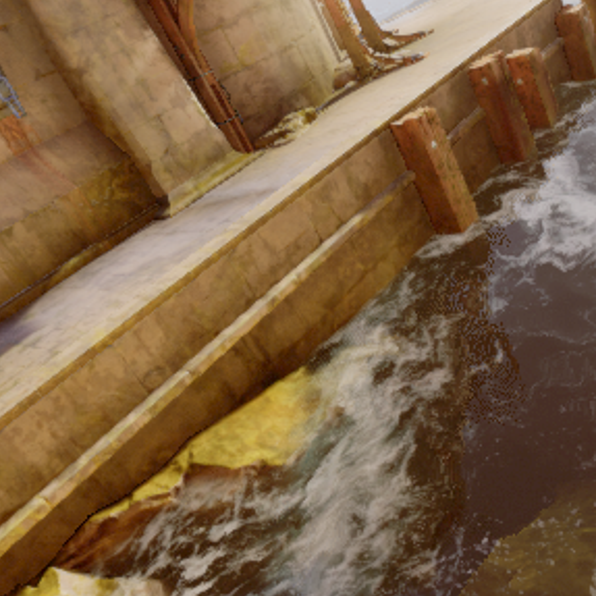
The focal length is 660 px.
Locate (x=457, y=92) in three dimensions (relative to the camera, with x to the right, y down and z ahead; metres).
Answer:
(2.08, -2.68, 8.18)

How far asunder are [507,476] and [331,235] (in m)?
2.97

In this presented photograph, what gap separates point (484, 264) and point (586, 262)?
1222 millimetres

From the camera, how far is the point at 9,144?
25.7 ft

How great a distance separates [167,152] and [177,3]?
1805mm

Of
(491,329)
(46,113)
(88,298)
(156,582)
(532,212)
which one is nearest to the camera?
(156,582)

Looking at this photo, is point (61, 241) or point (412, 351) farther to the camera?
point (61, 241)

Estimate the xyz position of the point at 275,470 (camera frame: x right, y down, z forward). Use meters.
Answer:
(-0.13, 1.37, 5.66)

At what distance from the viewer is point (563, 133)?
903cm

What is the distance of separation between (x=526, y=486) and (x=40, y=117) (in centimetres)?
650

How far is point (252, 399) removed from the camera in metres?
6.45

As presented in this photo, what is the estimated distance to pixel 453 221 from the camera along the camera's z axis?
760 centimetres

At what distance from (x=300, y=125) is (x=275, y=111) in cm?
79

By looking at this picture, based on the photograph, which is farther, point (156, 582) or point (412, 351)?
point (412, 351)

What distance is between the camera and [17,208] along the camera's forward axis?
7595mm

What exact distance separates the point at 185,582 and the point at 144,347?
1891 millimetres

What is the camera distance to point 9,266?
7507mm

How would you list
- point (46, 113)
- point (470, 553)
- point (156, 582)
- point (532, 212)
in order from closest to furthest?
point (470, 553) < point (156, 582) < point (46, 113) < point (532, 212)

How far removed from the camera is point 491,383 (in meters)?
6.60

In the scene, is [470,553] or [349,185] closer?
[470,553]

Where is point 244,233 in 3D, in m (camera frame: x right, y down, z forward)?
(-0.45, -0.62, 6.30)

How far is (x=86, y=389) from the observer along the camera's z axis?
5549 millimetres

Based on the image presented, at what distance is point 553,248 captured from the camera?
8093 millimetres
